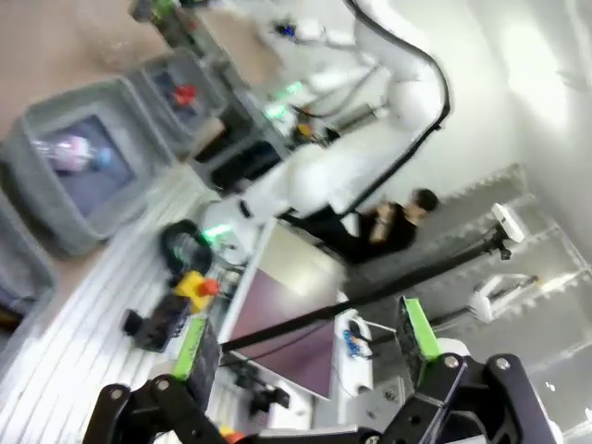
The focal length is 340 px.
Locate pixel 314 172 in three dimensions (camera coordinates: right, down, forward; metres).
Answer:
(0.042, -0.131, 0.787)

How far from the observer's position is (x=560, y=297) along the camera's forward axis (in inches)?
89.26

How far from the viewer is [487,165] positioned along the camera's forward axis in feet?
11.468

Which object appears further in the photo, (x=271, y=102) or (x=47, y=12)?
(x=271, y=102)

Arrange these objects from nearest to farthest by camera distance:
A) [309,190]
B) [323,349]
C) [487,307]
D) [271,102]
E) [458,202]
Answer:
1. [309,190]
2. [323,349]
3. [487,307]
4. [271,102]
5. [458,202]

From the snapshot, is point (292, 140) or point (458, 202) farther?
point (458, 202)

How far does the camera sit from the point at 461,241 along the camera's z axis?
3271 mm

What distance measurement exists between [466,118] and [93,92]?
11.846 feet

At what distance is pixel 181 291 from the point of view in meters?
0.734

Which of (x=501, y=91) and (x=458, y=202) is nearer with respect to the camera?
(x=501, y=91)

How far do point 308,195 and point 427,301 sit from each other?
2.705 meters

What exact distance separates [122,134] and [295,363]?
712mm

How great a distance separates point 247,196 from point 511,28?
258.4 centimetres

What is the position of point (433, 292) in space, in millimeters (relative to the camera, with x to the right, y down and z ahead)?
(1353, 644, 3083)

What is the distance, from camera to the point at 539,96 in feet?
6.917

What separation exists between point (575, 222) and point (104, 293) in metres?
3.452

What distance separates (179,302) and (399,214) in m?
2.305

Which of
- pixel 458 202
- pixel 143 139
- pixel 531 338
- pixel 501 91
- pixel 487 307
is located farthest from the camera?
pixel 458 202

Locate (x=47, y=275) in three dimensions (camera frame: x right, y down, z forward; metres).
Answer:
(-0.302, 0.058, 0.325)

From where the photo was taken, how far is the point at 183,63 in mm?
838

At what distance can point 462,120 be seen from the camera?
3201 mm

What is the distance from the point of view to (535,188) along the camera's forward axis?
3079 mm

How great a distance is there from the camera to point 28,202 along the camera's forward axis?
342 millimetres
